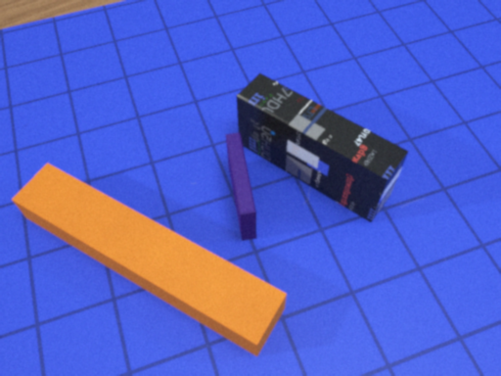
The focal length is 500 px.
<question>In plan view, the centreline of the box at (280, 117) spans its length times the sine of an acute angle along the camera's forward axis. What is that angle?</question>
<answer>37°</answer>
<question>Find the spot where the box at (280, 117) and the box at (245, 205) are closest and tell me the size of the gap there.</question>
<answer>0.01 m</answer>
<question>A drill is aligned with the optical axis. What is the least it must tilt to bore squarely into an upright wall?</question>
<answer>57°</answer>
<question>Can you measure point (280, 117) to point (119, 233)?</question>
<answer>0.10 m</answer>
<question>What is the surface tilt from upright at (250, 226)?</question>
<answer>0°</answer>
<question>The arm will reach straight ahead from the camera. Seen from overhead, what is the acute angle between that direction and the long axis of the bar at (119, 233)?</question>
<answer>58°</answer>
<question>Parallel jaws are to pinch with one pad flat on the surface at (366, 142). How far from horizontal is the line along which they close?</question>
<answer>90°</answer>
